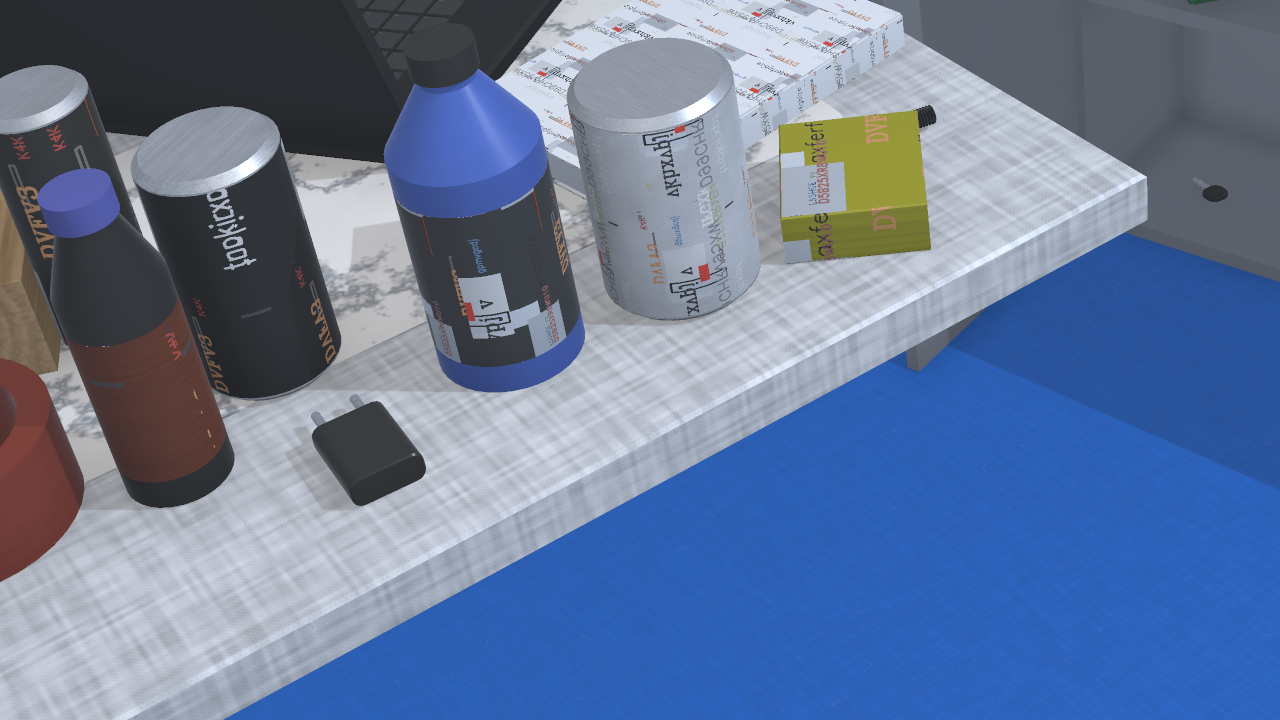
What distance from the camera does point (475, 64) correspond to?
921 mm

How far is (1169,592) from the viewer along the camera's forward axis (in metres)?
1.98

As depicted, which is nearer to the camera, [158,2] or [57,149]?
[57,149]

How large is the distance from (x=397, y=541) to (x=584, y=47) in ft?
1.17

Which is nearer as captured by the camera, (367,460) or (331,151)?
(367,460)

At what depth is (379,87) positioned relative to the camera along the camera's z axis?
3.592 feet

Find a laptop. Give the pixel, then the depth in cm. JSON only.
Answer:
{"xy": [257, 59], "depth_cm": 111.0}

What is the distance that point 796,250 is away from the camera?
1.03m

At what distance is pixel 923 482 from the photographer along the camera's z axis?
2144 mm

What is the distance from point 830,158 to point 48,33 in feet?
1.37

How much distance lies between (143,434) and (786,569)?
3.954 ft

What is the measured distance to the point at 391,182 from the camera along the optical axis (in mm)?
947

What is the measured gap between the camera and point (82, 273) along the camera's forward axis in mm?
894

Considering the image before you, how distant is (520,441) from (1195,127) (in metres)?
1.71

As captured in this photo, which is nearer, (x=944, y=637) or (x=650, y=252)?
(x=650, y=252)

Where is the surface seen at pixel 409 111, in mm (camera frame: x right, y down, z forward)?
(-97, -104, 931)

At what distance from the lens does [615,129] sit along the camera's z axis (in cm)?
94.9

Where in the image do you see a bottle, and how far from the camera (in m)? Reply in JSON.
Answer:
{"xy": [132, 346], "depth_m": 0.911}

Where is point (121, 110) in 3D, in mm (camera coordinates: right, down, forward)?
(-280, -135, 1198)
